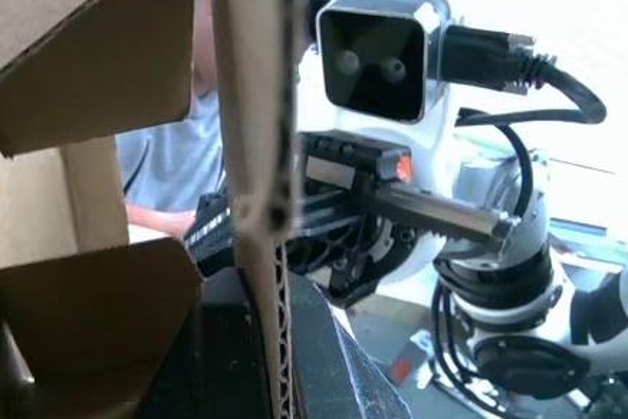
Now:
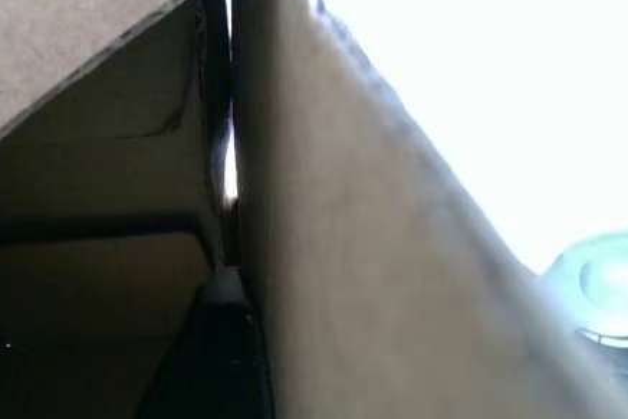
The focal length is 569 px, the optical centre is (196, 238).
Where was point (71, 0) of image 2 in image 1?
moved
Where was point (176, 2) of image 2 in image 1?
moved
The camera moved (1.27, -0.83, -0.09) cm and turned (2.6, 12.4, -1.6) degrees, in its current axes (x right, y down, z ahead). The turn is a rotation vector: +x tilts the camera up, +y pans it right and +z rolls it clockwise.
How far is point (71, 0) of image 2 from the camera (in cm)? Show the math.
Match in image 1: it moved, so can't triangulate
Depth by eye ≈ 5.0 cm
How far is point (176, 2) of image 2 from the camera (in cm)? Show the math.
Match in image 1: it moved, so can't triangulate
Depth by eye ≈ 5.1 cm
